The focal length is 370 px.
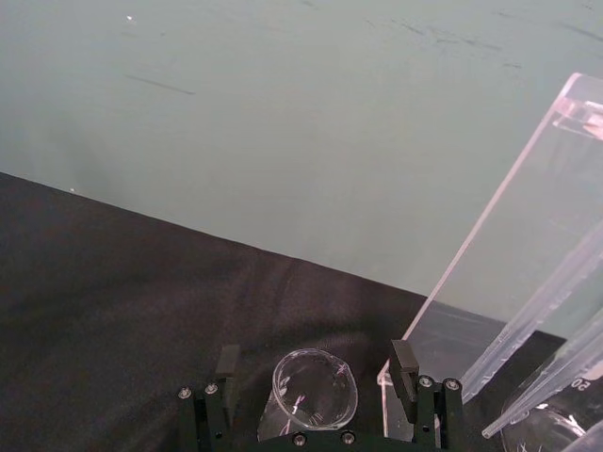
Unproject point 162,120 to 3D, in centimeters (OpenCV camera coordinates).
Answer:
(-23.8, -18.5, 63.9)

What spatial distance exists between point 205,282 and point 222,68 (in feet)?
1.40

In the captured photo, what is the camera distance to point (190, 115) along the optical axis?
2.054 feet

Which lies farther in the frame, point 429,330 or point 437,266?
point 437,266

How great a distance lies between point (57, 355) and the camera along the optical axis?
0.19m

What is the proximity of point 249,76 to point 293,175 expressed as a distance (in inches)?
7.08

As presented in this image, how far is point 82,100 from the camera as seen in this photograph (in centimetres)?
64.0

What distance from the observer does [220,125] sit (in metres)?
0.63

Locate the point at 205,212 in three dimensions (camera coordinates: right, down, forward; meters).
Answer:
(-0.189, -0.030, 0.744)

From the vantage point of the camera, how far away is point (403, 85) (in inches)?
21.22

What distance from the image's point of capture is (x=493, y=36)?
48.3cm

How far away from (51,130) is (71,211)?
526 millimetres

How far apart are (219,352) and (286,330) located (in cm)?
4.7

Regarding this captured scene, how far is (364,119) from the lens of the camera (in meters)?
0.58

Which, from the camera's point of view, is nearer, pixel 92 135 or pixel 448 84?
pixel 448 84

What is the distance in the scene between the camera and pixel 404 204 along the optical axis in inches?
25.75

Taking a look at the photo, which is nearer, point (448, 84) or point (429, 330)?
point (429, 330)
